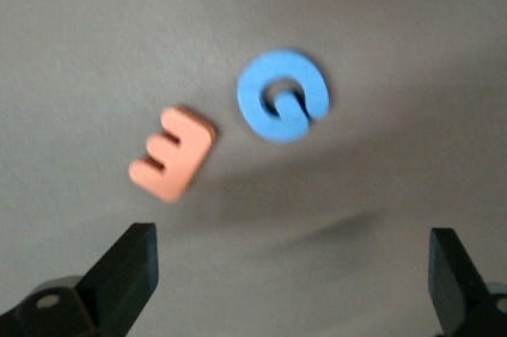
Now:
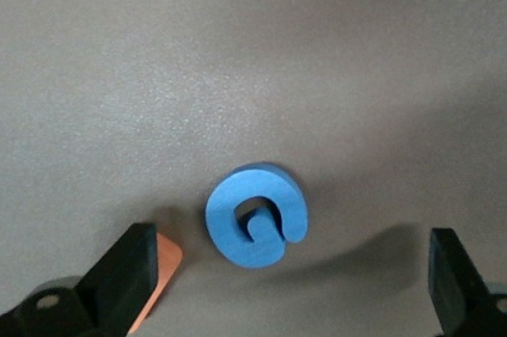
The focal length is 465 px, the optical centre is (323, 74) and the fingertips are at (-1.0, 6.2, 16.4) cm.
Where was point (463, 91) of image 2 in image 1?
[466, 61]
